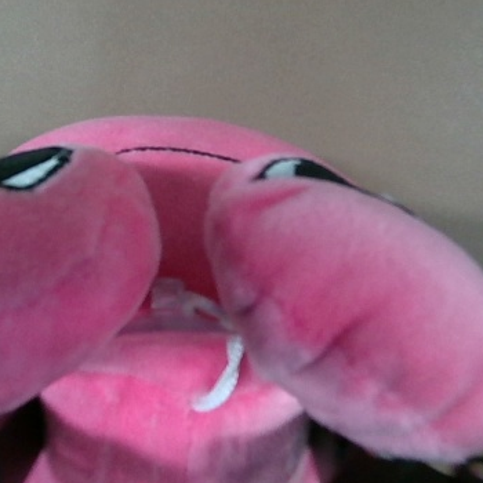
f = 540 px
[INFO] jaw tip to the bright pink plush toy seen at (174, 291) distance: 2 in
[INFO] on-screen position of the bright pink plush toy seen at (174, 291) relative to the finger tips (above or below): above
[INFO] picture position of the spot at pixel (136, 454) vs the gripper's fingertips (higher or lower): lower
